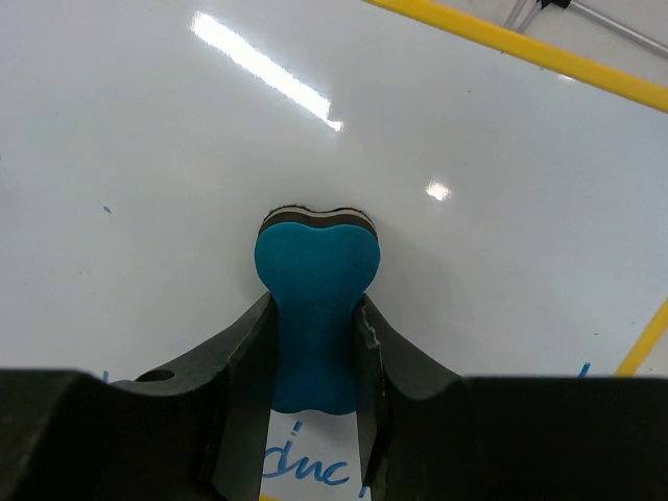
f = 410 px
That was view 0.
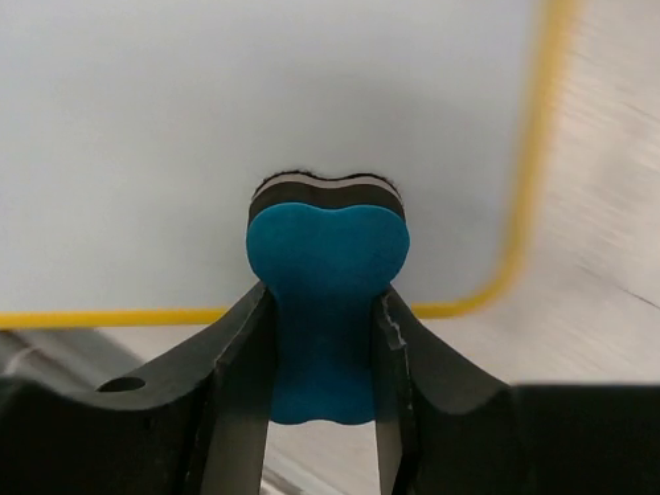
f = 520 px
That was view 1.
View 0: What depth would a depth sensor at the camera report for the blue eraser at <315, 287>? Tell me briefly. Close to 4.9 in.
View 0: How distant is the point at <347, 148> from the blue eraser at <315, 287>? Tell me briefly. Close to 1.9 in.
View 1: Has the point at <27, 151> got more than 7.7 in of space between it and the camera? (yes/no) yes
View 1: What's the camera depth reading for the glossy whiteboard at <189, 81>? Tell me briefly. About 9.6 in.
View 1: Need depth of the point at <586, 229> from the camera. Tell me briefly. Approximately 8.1 in.
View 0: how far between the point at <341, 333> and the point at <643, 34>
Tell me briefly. roughly 13.3 in
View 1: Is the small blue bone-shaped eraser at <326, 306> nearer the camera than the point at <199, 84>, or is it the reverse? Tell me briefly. Pretty sure it's the small blue bone-shaped eraser at <326, 306>.
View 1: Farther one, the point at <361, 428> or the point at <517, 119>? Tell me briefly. Looks like the point at <361, 428>.
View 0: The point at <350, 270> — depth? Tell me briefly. Somewhere near 4.8 in.
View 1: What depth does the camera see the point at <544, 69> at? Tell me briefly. Depth: 7.8 in.
